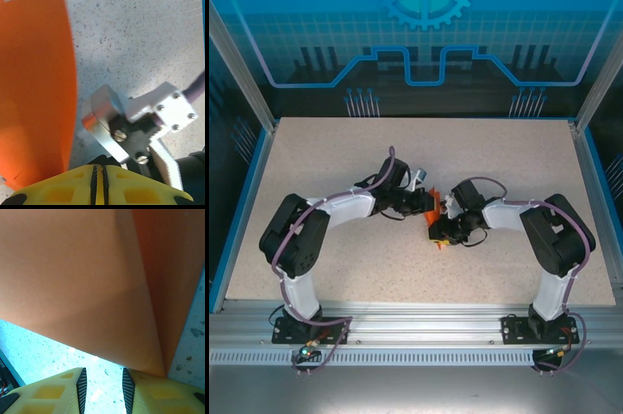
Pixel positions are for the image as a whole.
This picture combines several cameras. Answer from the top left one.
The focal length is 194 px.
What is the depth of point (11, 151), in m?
0.131
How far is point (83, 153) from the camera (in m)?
0.195
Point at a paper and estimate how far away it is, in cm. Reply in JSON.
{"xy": [8, 83], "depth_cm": 12.5}
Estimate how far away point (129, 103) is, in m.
0.109
